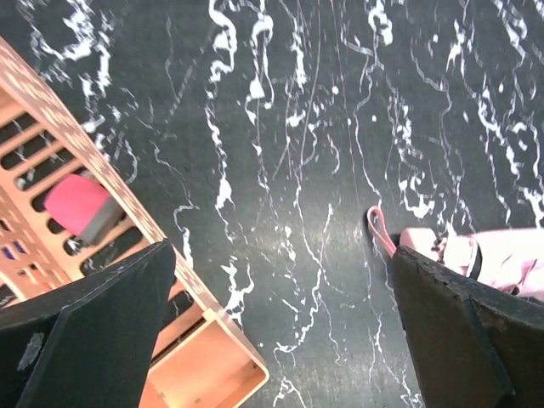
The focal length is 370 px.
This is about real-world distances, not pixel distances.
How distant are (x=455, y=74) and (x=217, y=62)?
255 millimetres

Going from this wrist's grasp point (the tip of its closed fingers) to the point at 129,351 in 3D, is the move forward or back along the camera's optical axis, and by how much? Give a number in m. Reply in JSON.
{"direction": "back", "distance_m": 0.039}

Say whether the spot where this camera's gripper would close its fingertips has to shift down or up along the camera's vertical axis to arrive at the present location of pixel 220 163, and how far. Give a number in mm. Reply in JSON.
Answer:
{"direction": "up", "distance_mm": 57}

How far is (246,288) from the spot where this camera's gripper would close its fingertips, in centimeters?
18.6

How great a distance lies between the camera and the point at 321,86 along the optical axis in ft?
1.225

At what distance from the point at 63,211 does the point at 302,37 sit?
0.281m

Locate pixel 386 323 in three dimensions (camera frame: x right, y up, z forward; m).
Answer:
(0.104, -0.109, 0.329)

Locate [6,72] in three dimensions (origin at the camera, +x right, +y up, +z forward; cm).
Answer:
(-13.4, 6.6, 18.9)

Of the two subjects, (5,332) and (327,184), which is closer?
(5,332)

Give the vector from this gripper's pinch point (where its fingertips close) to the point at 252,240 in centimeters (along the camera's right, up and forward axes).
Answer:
(-2.0, -1.4, 18.5)

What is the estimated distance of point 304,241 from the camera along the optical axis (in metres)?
0.338

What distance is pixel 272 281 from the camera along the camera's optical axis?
0.328 m

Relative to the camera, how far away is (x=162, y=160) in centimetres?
34.2

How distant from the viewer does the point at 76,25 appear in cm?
36.3

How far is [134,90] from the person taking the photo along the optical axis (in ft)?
1.162

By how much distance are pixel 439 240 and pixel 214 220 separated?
0.213 m

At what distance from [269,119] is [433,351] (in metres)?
0.289

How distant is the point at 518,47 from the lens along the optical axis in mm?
407

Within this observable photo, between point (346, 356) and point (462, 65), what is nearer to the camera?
point (346, 356)

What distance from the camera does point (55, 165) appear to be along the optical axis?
0.329m

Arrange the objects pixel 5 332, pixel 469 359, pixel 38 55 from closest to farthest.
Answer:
pixel 5 332 → pixel 469 359 → pixel 38 55

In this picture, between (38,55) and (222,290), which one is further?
(38,55)

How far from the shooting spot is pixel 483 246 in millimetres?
294

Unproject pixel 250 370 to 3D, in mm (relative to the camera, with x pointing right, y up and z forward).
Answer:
(-18, -140, 307)

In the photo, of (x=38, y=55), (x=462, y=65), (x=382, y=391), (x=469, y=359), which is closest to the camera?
(x=469, y=359)

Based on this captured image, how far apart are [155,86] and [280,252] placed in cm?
19.8

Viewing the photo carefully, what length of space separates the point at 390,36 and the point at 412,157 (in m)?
0.139
